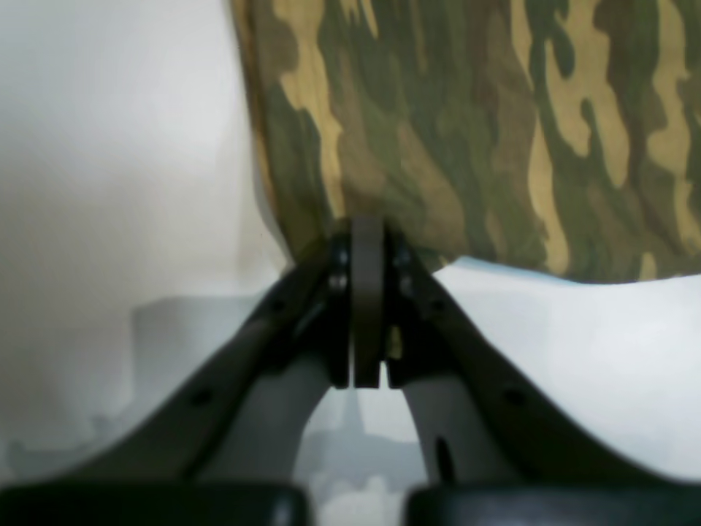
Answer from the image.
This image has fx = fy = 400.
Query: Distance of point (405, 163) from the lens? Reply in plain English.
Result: Somewhere near 0.137 m.
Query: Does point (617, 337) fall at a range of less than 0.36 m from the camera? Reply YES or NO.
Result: YES.
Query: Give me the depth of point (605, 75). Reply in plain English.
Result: 0.146 m, roughly.
